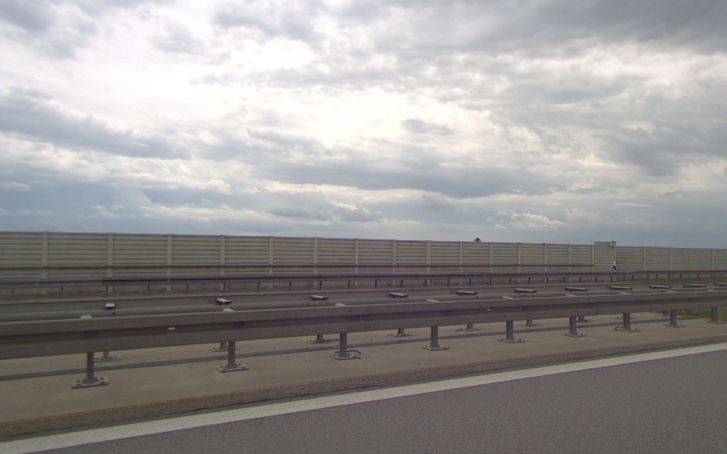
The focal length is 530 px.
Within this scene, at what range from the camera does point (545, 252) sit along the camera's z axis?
30.2 meters

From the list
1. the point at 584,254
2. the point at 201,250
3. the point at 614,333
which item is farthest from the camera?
the point at 584,254

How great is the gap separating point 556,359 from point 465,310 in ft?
4.14

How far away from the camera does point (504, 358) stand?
21.2ft

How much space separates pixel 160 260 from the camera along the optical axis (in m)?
20.8

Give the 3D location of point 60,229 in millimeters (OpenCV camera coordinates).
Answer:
(-10605, 122, 19386)

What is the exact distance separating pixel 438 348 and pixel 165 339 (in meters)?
3.14

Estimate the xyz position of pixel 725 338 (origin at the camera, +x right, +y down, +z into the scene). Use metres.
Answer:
(5.75, 1.69, 8.13)

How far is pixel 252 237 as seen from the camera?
22.5m

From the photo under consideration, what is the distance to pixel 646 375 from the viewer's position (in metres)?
5.87

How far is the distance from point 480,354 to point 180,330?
3.38 metres

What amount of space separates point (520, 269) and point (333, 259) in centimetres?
1019

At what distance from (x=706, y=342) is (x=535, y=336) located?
8.97 ft

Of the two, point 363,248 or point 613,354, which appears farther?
point 363,248

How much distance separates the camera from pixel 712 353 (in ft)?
23.2

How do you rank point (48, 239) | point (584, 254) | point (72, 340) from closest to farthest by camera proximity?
point (72, 340) → point (48, 239) → point (584, 254)

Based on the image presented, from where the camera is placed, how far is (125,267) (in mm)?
20273

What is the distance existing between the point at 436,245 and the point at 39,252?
16.6 meters

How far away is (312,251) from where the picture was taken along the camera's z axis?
77.5ft

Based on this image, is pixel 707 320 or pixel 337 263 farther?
pixel 337 263

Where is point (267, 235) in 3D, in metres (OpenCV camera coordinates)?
(-3.98, 0.36, 22.73)

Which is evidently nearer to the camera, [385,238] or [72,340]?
[72,340]

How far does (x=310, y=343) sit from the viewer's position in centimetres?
671
